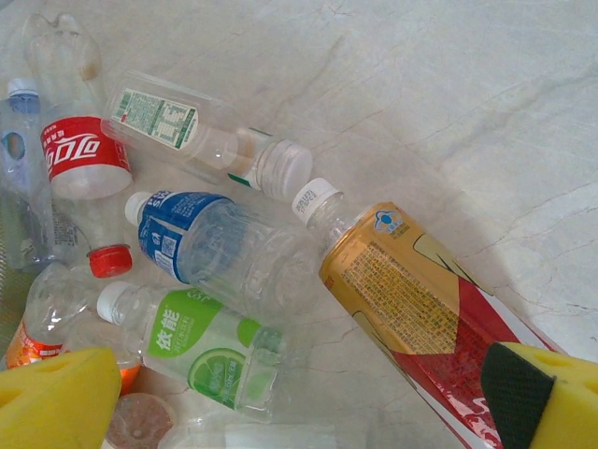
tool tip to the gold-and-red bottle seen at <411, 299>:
10.8 centimeters
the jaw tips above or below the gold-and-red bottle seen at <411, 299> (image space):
below
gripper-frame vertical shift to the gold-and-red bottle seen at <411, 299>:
4.2 centimeters down
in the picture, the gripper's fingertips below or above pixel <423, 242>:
below
